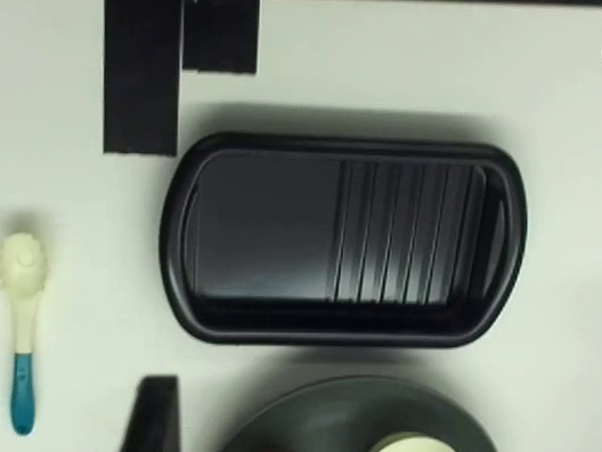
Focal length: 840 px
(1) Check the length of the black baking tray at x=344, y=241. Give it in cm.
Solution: It comes to about 25.6 centimeters.
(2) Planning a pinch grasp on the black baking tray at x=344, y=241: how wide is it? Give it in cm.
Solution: It's about 14.8 centimeters across.
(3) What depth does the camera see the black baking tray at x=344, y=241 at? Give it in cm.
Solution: 60.4 centimeters.
